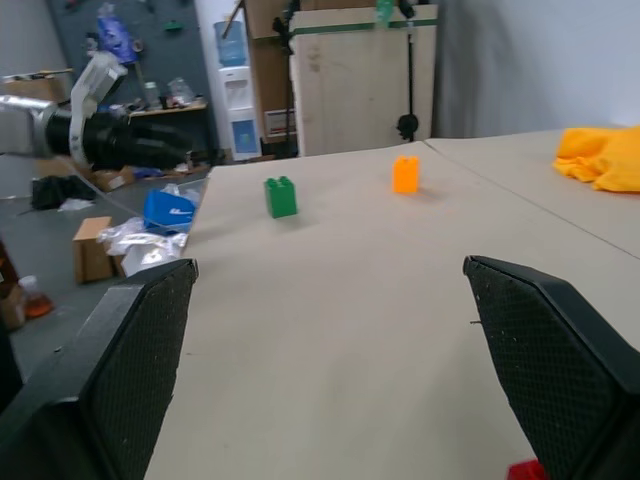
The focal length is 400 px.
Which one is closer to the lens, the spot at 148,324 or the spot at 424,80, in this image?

The spot at 148,324

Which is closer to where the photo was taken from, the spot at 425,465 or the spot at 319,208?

The spot at 425,465

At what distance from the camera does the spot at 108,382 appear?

5.9 centimetres

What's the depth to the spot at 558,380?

6.7 centimetres

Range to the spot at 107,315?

6.8 centimetres

